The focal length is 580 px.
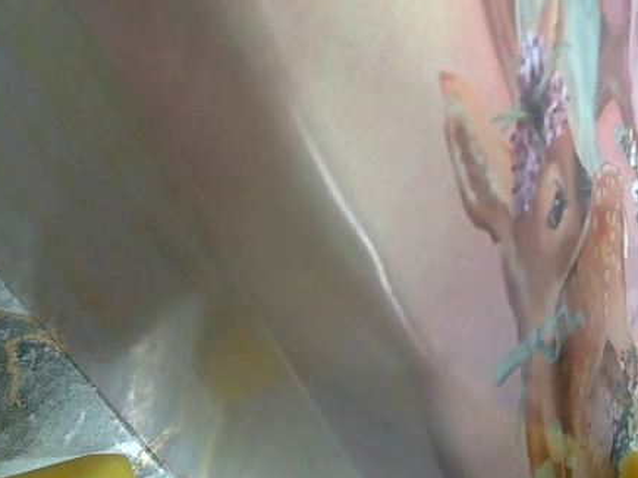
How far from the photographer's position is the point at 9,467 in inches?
4.05

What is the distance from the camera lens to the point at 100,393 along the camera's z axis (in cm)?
11.1

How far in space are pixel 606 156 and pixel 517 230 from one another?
0.029 metres

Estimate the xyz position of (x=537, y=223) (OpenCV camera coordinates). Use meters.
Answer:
(0.024, -0.002, 0.063)

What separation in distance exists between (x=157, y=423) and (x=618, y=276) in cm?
8.2

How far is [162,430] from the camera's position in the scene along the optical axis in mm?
106

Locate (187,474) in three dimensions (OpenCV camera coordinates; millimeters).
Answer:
(-27, 49, 119)

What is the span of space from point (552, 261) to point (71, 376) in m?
0.090

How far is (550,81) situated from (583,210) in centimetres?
1.9

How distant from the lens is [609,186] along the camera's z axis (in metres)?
0.080

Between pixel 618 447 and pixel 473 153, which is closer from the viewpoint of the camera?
pixel 473 153

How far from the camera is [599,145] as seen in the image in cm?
7.5

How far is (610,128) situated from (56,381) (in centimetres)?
10.4

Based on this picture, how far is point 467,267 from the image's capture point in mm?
53

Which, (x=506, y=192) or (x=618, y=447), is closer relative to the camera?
(x=506, y=192)

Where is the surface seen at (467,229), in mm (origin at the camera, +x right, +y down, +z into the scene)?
(14, -1, 53)

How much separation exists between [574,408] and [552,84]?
42 mm

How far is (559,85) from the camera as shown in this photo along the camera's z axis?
65 mm

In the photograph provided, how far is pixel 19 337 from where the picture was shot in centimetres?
10.4

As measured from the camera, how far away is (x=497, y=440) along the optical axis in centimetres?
5.9
